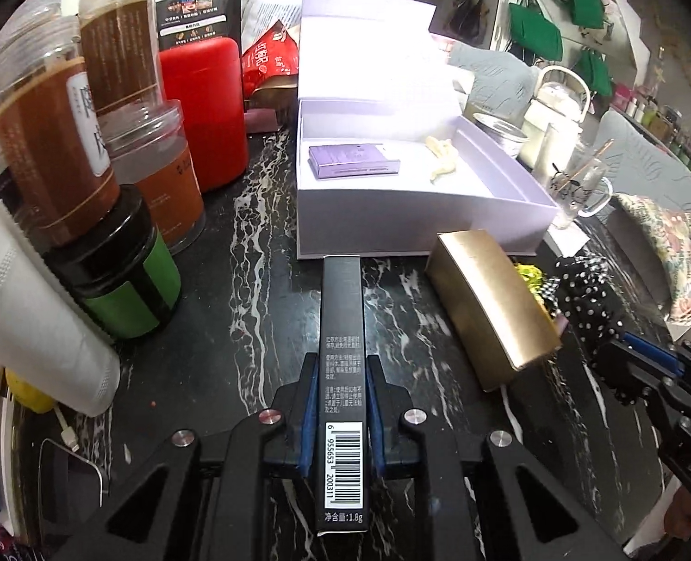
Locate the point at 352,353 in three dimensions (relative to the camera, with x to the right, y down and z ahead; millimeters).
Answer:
(3, 29, 109)

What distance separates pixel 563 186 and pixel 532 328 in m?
0.200

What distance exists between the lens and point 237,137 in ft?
0.800

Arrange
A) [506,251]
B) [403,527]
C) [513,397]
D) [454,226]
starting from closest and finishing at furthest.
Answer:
[403,527] → [513,397] → [454,226] → [506,251]

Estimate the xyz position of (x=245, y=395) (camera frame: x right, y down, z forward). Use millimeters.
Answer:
(-55, 63, 140)

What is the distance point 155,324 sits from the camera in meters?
0.151

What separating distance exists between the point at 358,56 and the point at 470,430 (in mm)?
446

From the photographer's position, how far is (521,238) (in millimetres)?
215

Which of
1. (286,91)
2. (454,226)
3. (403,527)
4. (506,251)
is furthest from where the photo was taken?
(286,91)

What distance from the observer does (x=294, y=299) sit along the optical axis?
18.3cm

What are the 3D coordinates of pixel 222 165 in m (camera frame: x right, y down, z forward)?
(-0.119, -0.113, 0.243)

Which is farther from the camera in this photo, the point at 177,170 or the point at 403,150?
the point at 403,150

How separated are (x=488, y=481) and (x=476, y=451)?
0.43 inches

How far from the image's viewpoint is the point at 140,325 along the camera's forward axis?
0.465 feet

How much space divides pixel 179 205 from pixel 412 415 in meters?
0.201

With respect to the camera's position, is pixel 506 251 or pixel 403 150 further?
pixel 403 150

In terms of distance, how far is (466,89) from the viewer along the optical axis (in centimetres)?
40.6

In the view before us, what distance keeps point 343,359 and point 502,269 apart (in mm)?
121

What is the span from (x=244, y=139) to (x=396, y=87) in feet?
0.708

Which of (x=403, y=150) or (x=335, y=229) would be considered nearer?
(x=335, y=229)

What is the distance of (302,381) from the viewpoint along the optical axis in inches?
3.92

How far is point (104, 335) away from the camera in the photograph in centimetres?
13.3

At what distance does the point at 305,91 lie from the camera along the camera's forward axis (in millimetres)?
297
